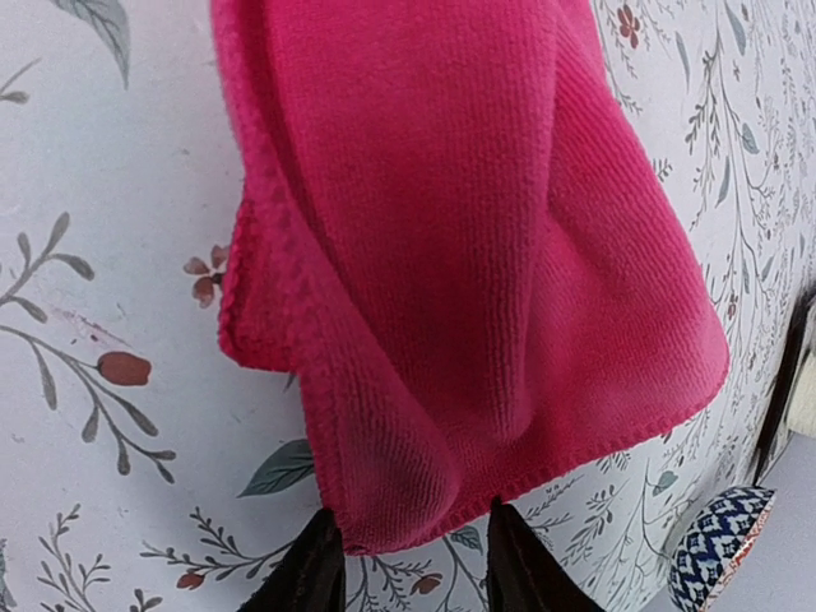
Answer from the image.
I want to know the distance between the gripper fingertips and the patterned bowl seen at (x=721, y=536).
241 millimeters

